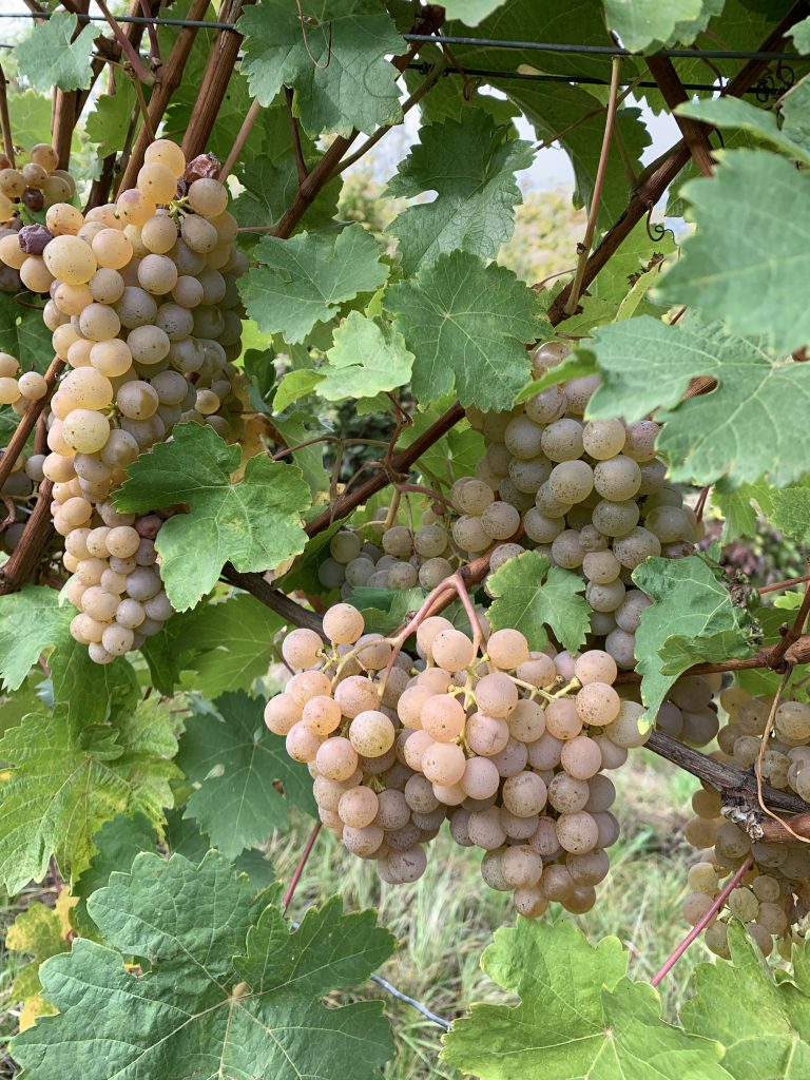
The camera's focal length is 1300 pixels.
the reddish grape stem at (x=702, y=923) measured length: 7.0 cm.
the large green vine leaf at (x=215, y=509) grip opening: 8.5 cm.
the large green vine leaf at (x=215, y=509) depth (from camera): 59.7 cm.
